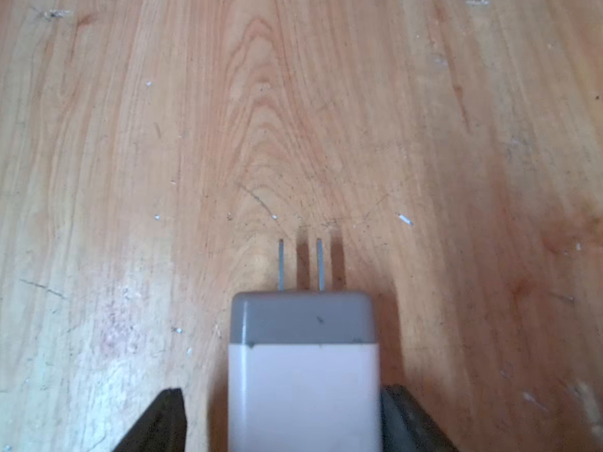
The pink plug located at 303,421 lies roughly 1.0 centimetres from the fingertips.
